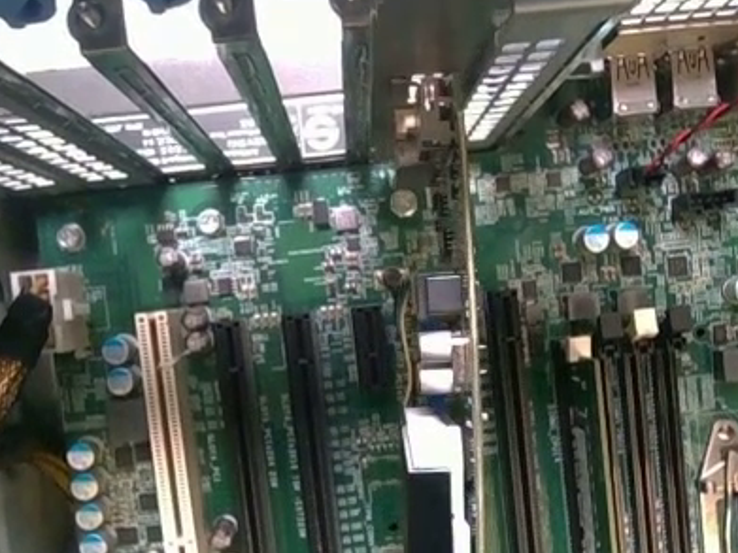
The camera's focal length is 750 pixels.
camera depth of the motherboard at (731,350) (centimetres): 22.5
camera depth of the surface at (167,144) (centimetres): 18.5
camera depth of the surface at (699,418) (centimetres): 22.7
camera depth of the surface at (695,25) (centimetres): 19.8
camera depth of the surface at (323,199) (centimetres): 22.8
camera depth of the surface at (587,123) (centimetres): 23.0
